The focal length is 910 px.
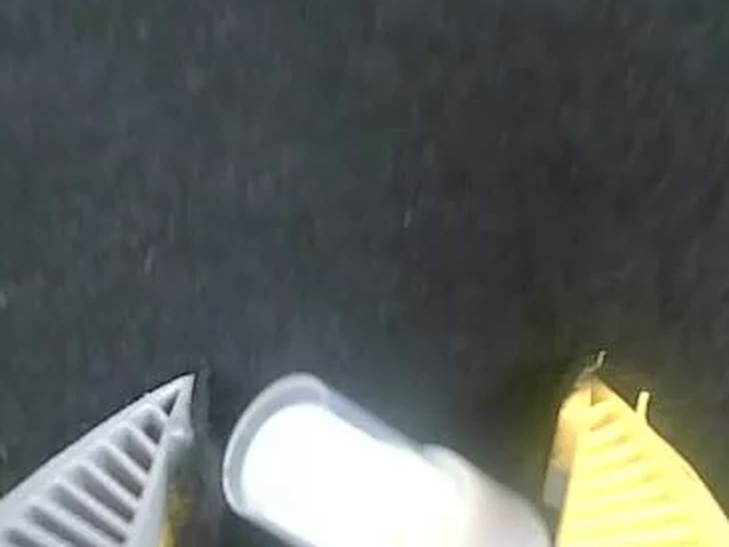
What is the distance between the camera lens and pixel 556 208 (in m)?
0.12

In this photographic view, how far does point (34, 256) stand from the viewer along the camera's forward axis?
110mm

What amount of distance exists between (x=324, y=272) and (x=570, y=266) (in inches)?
1.36

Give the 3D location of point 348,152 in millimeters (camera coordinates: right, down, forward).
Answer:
(-2, -15, 114)

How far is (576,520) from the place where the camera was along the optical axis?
10.0 cm

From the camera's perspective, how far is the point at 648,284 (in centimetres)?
13.1

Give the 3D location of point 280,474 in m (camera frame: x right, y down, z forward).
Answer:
(-0.011, 0.026, 0.118)

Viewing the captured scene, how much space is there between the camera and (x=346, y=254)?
0.12 metres

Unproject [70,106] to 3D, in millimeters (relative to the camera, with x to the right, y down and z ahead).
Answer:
(-34, -20, 105)

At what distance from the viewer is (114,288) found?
4.49 inches

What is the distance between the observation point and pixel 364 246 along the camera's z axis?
4.70 inches

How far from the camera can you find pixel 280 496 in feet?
0.39

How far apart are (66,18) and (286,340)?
0.05m

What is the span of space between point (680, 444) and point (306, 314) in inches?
2.51

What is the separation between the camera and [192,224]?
113 millimetres

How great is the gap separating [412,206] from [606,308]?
0.03 metres

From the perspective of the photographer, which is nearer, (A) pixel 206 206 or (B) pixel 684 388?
(A) pixel 206 206

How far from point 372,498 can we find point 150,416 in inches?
1.22

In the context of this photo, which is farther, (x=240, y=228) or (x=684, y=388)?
(x=684, y=388)
